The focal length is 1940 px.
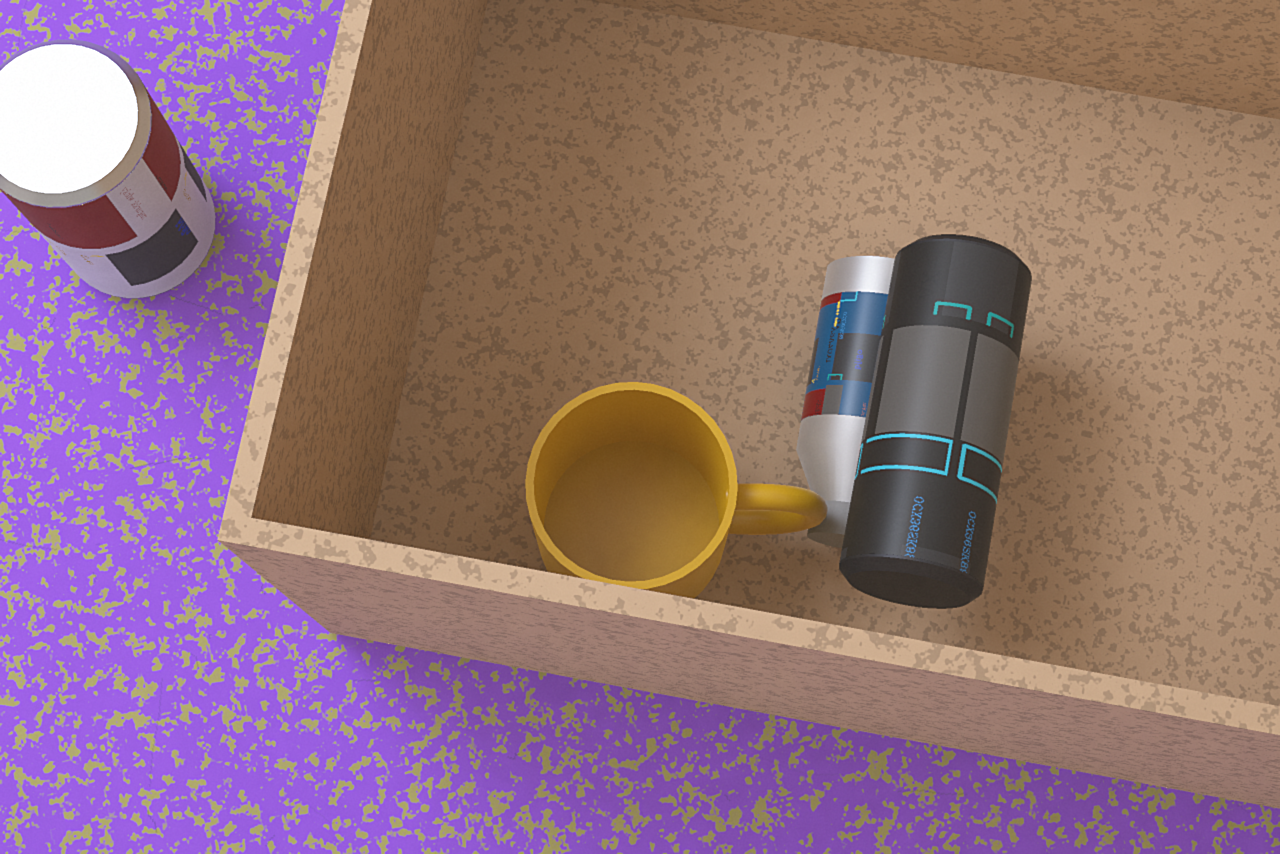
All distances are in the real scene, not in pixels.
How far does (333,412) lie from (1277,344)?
0.402 metres

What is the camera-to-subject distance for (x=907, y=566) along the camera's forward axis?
2.262 feet

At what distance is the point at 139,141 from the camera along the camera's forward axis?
2.338 ft

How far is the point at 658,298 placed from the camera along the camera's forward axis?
0.822 meters

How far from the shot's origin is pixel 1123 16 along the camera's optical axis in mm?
777

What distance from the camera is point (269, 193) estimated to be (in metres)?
0.835

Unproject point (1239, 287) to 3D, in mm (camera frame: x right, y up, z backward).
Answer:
(254, 59, -824)

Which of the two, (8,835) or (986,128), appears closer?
(8,835)

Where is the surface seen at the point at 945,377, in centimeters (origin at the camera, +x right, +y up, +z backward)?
(11.2, 1.8, -71.0)

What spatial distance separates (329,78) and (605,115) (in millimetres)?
245

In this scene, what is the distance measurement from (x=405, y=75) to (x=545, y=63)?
0.524ft

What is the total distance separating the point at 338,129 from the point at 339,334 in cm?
8.2

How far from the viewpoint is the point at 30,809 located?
77.5 cm

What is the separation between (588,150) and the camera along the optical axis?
83.7cm

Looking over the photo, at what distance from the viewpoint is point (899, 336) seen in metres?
0.725

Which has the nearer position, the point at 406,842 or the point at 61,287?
the point at 406,842

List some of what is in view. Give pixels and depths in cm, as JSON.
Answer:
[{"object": "mug", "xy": [647, 492], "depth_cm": 79.8}]
